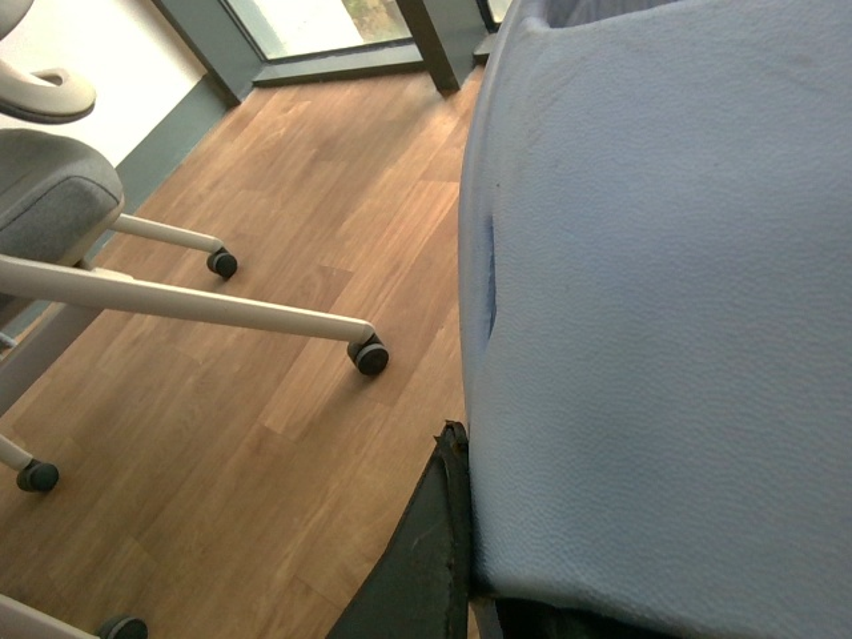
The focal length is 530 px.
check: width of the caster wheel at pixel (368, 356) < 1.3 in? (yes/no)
No

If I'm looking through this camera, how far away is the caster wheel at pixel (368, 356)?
That's 0.719 m.

